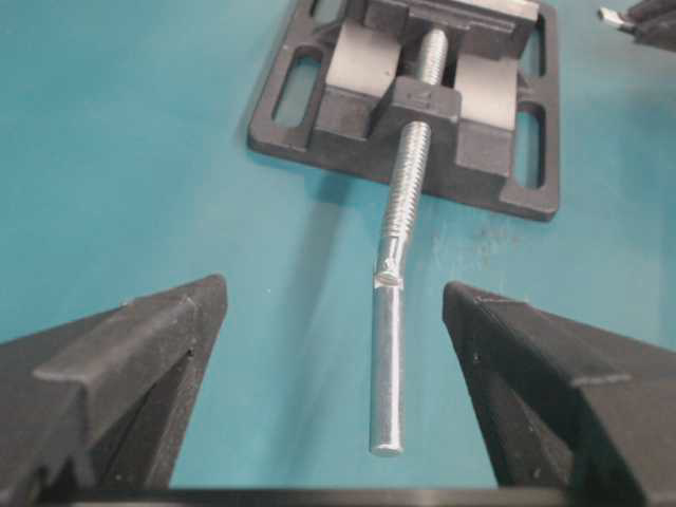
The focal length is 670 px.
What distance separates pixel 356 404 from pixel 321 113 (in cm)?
14.3

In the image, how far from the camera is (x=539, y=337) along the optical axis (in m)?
0.115

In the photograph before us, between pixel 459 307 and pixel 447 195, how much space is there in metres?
0.202

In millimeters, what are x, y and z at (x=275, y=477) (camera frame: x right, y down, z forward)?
(-20, 88, 259)

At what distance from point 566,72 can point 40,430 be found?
410mm

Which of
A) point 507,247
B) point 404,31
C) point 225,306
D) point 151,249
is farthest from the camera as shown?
point 404,31

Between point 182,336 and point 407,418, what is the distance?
17.1 centimetres

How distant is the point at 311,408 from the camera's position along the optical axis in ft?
0.909

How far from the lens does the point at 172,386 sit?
0.450ft

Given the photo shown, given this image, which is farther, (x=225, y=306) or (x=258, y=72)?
(x=258, y=72)

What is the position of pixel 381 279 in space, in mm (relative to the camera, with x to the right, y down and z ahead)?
(22, 12, 261)

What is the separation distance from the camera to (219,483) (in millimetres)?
255

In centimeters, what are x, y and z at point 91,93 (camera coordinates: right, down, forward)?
(-12.4, -8.3, 35.6)

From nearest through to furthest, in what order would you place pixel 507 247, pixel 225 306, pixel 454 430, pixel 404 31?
pixel 225 306
pixel 454 430
pixel 507 247
pixel 404 31

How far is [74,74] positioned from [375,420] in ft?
0.834

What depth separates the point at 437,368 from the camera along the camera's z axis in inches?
11.64

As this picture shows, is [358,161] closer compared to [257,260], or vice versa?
[257,260]

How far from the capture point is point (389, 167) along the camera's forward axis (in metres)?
0.340

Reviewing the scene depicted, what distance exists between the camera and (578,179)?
373 mm

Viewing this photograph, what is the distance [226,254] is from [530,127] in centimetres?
19.9

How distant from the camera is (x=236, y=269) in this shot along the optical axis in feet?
1.011

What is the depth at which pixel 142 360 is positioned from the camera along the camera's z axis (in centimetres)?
10.8

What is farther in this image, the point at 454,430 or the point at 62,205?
the point at 62,205
